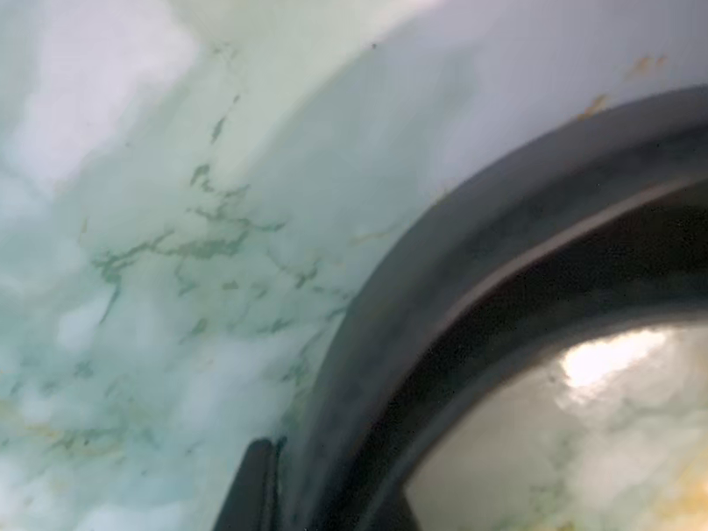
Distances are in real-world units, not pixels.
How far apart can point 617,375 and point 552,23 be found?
0.163 ft

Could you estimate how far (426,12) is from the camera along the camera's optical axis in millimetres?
79

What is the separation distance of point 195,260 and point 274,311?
0.015 metres

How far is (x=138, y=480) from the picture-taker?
10.7cm

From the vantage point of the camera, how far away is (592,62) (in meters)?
0.081

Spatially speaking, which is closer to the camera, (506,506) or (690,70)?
(690,70)

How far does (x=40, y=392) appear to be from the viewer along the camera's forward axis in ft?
0.337

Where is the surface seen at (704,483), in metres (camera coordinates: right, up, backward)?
(0.052, -0.029, -0.101)

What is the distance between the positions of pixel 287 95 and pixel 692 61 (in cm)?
5.5

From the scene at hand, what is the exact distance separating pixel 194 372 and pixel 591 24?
0.078m

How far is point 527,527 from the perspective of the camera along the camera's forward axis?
0.345 ft

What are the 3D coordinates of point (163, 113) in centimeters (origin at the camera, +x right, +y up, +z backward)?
(-2.9, 2.2, -8.6)

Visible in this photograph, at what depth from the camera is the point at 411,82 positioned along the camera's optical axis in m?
0.083

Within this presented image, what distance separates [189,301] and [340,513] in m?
0.038

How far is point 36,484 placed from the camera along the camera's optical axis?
0.108 metres

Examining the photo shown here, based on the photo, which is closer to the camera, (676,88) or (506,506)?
(676,88)

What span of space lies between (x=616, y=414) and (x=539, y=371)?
0.50 inches

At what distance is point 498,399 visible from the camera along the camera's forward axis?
0.098 meters

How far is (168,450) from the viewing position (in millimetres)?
105

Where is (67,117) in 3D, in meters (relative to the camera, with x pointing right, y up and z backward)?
(-0.045, 0.022, -0.087)
